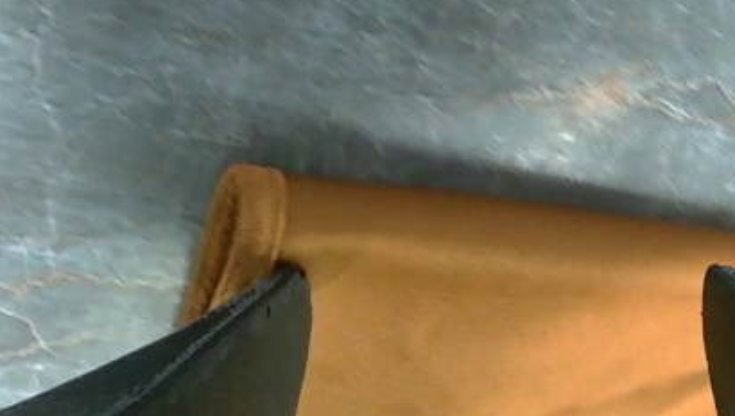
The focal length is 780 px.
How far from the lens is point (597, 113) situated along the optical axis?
0.17 m

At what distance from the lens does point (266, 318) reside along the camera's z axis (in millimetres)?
128

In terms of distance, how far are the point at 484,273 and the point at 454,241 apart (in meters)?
0.01

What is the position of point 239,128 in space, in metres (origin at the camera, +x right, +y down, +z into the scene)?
(-0.023, -0.015, 0.149)

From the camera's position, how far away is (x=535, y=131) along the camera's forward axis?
0.17 metres

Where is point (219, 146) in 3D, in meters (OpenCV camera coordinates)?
(-0.026, -0.011, 0.150)

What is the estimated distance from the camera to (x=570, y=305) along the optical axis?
19.1cm

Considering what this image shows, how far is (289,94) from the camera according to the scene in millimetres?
148

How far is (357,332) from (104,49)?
0.260 ft

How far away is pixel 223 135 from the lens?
0.15 m

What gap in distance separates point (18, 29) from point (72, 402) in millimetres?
66

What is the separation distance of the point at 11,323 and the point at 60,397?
6.9 centimetres

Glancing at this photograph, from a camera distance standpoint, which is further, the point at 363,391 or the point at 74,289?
the point at 363,391

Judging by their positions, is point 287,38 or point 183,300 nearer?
point 287,38

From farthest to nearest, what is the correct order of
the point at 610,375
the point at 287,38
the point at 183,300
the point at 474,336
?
the point at 610,375 > the point at 474,336 > the point at 183,300 > the point at 287,38

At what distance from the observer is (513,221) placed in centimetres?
17.3

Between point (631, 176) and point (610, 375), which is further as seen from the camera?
point (610, 375)

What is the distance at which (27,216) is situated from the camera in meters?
0.15

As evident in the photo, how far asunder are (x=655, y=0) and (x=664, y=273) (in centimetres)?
7.4

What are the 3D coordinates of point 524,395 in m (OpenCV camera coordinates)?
(0.043, 0.051, 0.207)

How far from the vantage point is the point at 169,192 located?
6.00 inches

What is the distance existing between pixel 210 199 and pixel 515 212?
0.215 feet

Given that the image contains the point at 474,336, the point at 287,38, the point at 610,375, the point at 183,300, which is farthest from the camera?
the point at 610,375
